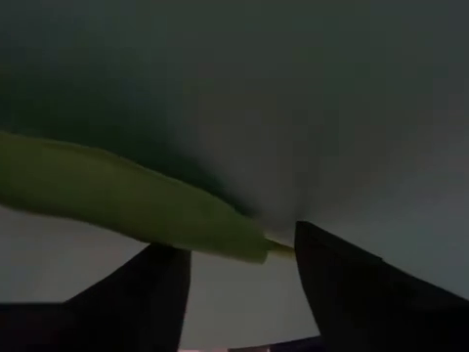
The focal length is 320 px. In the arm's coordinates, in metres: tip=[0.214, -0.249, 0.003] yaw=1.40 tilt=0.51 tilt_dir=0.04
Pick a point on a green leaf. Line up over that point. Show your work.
Green leaf: pixel (78, 191)
Spot straight below the gripper: (242, 221)
Error right in the image ≈ -0.041 m
Error up in the image ≈ 0.042 m
Image right, in the arm's axes = (cos(yaw), sin(yaw)) = (cos(1.40), sin(1.40)) = (0.170, 0.985)
Image up, in the arm's axes = (-sin(yaw), cos(yaw)) = (-0.985, 0.170)
Move = error right * image right + error up * image up = -0.041 * (0.170, 0.985) + 0.042 * (-0.985, 0.170) = (-0.048, -0.033) m
Target = tip + move = (0.214, -0.249) + (-0.048, -0.033) = (0.166, -0.282) m
Distance to move = sqrt((-0.048)^2 + (-0.033)^2) = 0.058 m
Lined up already (within 0.02 m)? 0.058 >= 0.02, so no
